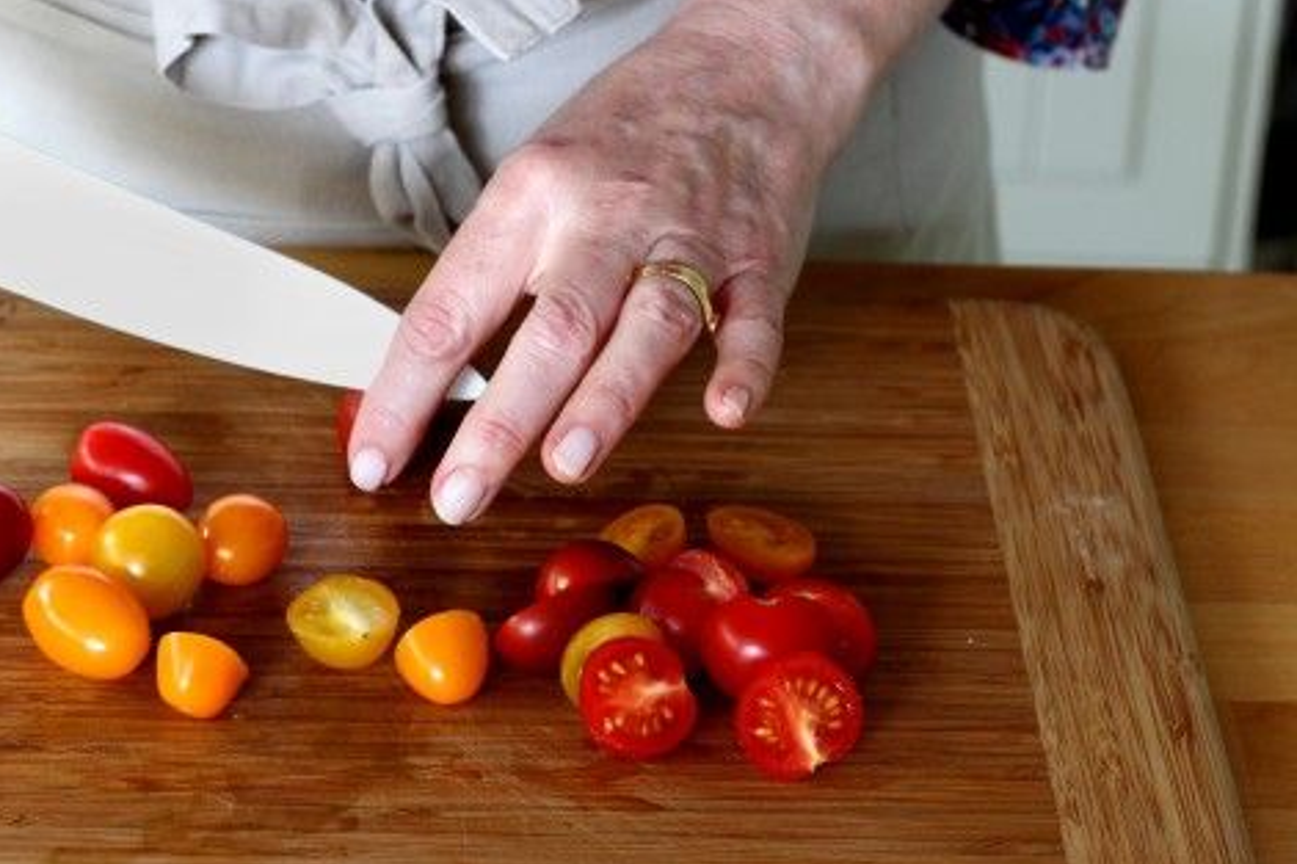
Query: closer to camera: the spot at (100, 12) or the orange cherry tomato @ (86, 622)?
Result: Pretty sure it's the orange cherry tomato @ (86, 622).
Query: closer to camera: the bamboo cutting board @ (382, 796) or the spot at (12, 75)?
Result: Pretty sure it's the bamboo cutting board @ (382, 796).
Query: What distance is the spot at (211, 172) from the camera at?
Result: It's about 130.2 cm away.
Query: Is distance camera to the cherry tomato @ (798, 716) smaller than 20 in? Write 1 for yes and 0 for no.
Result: 0
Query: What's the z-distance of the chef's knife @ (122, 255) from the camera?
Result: About 119.8 cm from the camera.
